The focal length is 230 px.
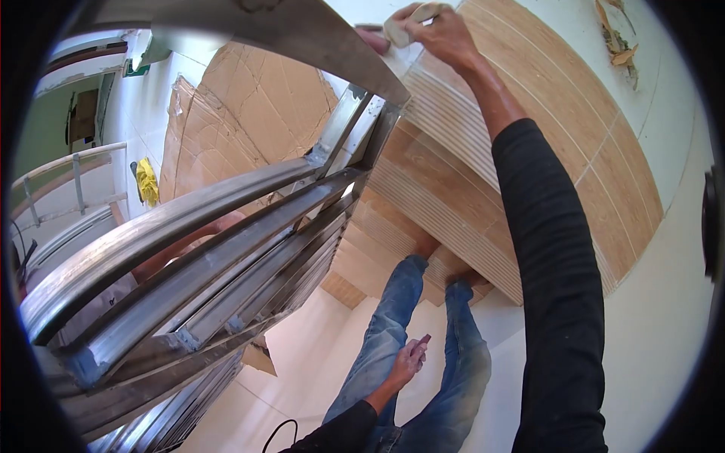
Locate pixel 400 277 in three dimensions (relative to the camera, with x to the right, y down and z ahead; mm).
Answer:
(123, 191, 826)

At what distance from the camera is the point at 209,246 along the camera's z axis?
0.170 metres

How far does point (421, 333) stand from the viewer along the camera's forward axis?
3.897 ft

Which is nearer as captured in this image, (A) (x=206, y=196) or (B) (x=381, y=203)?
(A) (x=206, y=196)

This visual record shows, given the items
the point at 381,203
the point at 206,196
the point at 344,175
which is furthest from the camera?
the point at 381,203

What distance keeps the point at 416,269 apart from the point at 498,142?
676 millimetres

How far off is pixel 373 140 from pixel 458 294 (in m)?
0.669

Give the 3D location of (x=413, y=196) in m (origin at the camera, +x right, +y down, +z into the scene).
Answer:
(0.139, -0.084, 0.681)

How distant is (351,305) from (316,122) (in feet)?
13.691

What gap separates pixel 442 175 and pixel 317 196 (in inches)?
16.63

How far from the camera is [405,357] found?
0.494 metres

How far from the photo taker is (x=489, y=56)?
30.6 centimetres

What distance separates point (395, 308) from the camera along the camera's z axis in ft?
2.260

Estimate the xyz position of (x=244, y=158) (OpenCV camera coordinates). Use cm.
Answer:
(-32.5, -17.6, 54.2)

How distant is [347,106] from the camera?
310mm

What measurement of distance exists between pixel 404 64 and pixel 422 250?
736 millimetres

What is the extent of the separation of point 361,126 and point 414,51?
7.50 inches

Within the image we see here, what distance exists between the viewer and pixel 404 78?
1.227 feet

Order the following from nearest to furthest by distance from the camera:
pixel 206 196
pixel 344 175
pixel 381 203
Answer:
pixel 206 196, pixel 344 175, pixel 381 203

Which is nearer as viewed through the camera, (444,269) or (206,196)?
(206,196)

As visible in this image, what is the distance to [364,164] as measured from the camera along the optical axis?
1.855 ft

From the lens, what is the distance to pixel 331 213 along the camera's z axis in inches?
22.81
